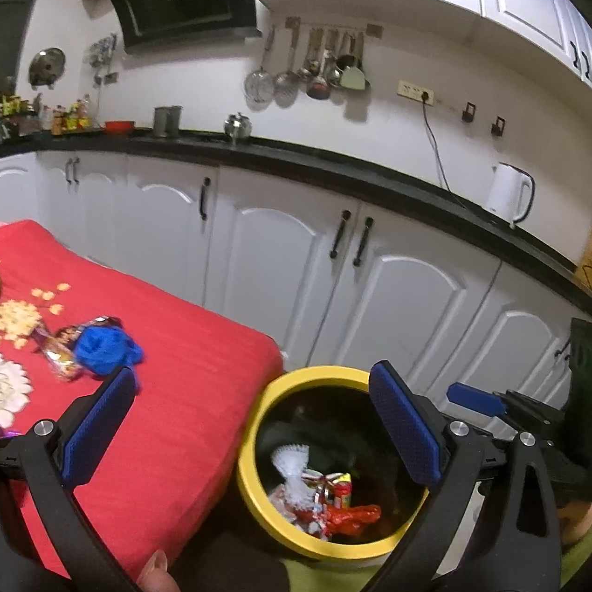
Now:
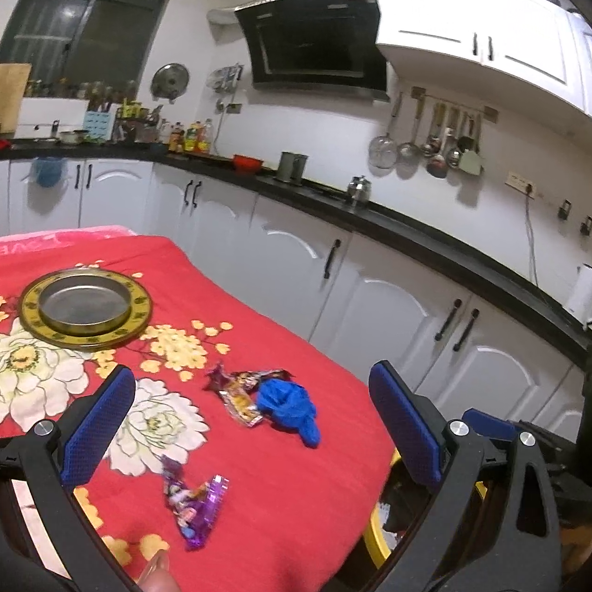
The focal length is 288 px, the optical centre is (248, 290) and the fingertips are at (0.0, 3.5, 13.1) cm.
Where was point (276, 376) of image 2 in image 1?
[96, 325]
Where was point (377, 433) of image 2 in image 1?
[225, 369]
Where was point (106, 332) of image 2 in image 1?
out of view
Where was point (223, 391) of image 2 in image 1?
[46, 350]
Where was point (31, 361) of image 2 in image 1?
out of view
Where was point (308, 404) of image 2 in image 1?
[124, 347]
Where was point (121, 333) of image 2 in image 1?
out of view
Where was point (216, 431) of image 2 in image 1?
[38, 390]
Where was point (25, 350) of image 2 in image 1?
out of view
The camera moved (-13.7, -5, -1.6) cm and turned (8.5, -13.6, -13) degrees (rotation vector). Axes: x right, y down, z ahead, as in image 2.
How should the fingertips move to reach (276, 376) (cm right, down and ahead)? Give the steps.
In image 1: (96, 325)
Lens distortion: too large to triangulate
Depth ≈ 33.3 cm
Right of the camera ≈ 3.3 cm
Down from the camera ≈ 10.4 cm
Offset = (right, down, depth) - fingertips = (3.3, 10.4, 33.3) - (0.0, 3.5, 13.1) = (3.3, 6.9, 20.2) cm
Would the fingertips close on that exact spot? no
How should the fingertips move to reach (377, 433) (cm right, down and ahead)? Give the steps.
In image 1: (225, 369)
Lens distortion: too large to triangulate
Depth ≈ 29.1 cm
Right of the camera ≈ 15.6 cm
Down from the camera ≈ 17.3 cm
Offset = (right, down, depth) - fingertips = (15.6, 17.3, 29.1) - (0.0, 3.5, 13.1) = (15.6, 13.8, 16.0) cm
Would the fingertips close on that exact spot? no
